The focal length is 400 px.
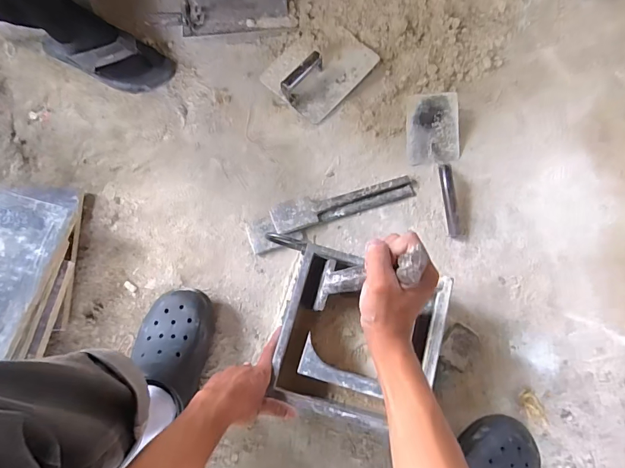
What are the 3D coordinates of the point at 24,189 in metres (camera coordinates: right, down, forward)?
(-0.538, -0.084, 0.745)

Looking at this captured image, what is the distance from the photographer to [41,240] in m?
0.640

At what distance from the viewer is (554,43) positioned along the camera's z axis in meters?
0.904

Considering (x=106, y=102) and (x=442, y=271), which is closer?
(x=442, y=271)

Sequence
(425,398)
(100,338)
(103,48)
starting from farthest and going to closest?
(103,48)
(100,338)
(425,398)

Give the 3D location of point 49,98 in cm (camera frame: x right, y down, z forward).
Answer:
(-54.6, -28.2, 83.0)

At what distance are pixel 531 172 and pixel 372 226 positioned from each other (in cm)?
34.3

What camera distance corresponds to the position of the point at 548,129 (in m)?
0.819

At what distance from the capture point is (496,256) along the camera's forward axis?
74.4 centimetres

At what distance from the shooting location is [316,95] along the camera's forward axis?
0.838m

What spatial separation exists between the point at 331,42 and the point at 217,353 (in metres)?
0.668

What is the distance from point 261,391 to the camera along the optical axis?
53.3 cm

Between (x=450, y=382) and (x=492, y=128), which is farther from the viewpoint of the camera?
(x=492, y=128)

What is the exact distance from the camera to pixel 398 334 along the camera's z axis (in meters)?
0.373

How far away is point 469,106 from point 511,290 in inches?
15.41

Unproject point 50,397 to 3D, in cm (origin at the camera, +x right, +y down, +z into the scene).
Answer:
(-23.8, 14.9, 36.3)

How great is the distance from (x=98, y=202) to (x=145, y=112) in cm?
21.1

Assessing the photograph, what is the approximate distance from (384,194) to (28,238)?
2.009 feet

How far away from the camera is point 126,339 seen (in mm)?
686

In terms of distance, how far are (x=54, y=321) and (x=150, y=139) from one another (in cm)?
37.8

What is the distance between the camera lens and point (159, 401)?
54.6 cm

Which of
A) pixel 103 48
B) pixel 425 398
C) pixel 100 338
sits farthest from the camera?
pixel 103 48
